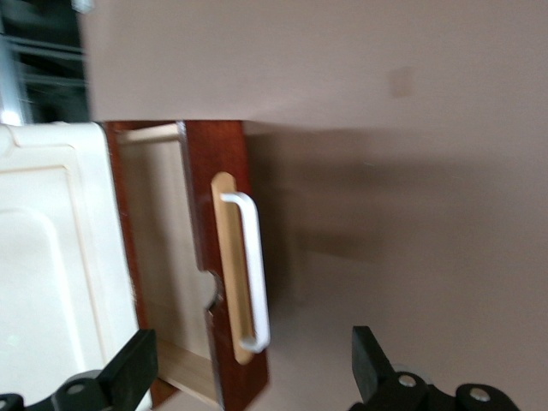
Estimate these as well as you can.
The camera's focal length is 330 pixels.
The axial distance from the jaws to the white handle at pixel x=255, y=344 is 17.8 cm.
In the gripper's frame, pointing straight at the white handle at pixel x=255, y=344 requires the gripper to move down.
